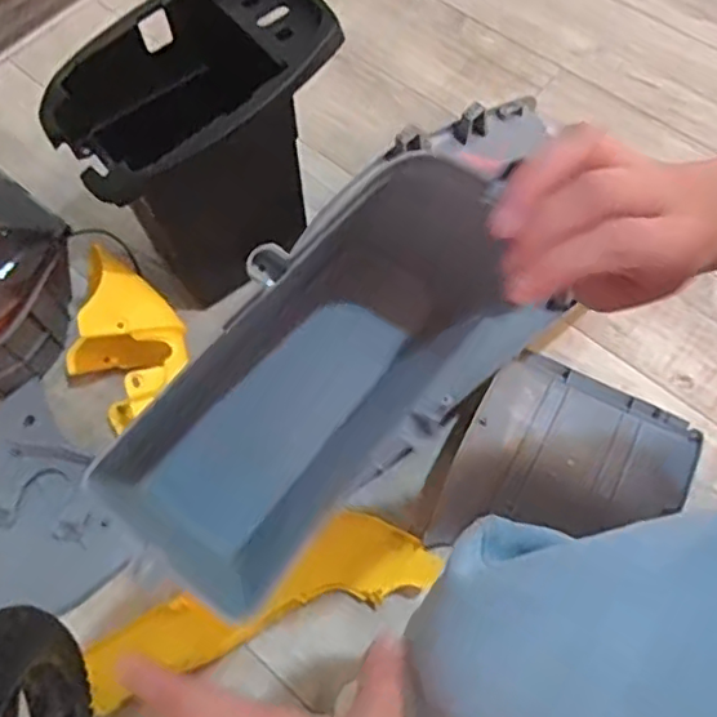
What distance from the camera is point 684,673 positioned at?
0.33 meters

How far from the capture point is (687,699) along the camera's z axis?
329 millimetres

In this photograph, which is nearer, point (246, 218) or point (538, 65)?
point (246, 218)

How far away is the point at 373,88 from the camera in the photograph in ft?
4.01

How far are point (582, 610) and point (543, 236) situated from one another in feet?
0.60

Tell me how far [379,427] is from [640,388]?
0.35 meters

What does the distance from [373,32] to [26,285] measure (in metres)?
0.73

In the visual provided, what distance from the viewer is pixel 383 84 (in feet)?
4.02

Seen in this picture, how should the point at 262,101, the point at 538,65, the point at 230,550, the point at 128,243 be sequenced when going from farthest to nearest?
the point at 538,65 → the point at 128,243 → the point at 262,101 → the point at 230,550

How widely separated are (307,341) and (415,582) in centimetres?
46.9

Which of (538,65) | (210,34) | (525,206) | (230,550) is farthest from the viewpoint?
(538,65)

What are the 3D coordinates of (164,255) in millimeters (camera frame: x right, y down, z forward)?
(-285, -151, 1065)

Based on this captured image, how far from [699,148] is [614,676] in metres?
1.03

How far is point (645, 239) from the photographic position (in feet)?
0.96

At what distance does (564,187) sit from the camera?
0.29m

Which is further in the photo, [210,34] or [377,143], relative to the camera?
[377,143]

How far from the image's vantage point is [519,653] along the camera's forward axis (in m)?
0.35

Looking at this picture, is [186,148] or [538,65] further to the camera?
[538,65]

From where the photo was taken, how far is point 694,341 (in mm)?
993

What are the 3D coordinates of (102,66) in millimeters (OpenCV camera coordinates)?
(-315, -359, 892)

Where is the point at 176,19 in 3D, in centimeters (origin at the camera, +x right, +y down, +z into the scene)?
(-21.9, -40.7, 87.2)

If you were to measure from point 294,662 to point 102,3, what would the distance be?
46.34 inches

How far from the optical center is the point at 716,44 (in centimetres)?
125.8
